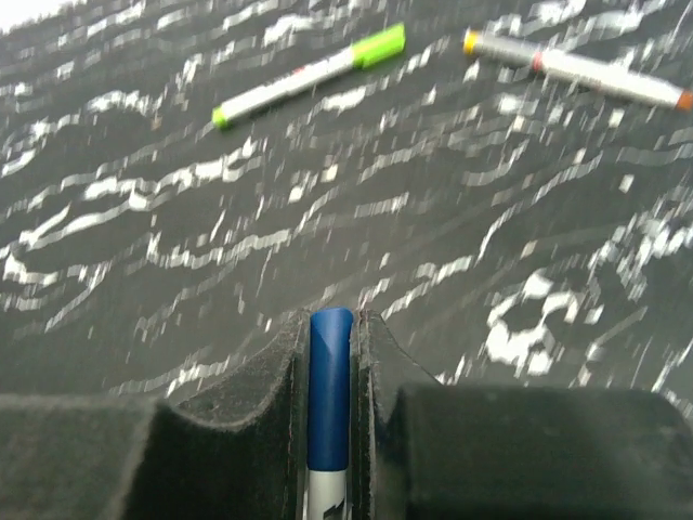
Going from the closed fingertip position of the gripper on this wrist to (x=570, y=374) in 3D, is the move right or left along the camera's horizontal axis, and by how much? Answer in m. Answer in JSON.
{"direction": "right", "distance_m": 0.084}

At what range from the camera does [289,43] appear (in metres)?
0.357

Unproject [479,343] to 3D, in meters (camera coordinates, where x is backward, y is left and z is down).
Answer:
(-0.180, -0.051, 0.033)

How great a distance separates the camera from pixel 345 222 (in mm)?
233

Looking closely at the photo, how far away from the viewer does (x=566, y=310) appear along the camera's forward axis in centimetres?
18.1

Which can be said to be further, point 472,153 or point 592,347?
point 472,153

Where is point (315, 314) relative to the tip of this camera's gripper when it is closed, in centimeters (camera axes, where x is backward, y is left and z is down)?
(1.8, 0.5, -0.3)

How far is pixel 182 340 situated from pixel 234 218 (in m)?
0.073

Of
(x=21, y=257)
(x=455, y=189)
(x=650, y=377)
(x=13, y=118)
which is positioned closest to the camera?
(x=650, y=377)

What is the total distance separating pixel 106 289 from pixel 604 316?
22.8cm

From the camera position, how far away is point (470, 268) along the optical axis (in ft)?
0.664

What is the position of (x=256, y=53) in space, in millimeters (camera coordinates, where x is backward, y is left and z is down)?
(-360, 68, -157)

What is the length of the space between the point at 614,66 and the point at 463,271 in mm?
169

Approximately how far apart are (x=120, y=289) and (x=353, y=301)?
0.393 ft

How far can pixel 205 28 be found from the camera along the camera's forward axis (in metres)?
0.404

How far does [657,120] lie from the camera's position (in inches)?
9.18

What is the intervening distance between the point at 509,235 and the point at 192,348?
14.9 centimetres

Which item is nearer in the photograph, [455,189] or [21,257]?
[455,189]

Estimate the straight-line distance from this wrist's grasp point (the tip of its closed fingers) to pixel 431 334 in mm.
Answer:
54

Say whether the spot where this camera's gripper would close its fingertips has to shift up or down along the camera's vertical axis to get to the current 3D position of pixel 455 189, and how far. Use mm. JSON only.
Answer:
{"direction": "up", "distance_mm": 54}

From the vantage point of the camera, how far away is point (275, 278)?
8.67 inches

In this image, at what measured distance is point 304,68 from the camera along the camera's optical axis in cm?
33.0

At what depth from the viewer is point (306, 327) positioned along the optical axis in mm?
128

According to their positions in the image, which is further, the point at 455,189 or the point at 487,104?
the point at 487,104

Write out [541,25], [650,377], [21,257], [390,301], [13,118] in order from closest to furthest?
[650,377] → [390,301] → [21,257] → [541,25] → [13,118]

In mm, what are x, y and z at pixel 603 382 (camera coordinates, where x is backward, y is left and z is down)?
(-161, -91, 43)

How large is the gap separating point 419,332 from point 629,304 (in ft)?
0.268
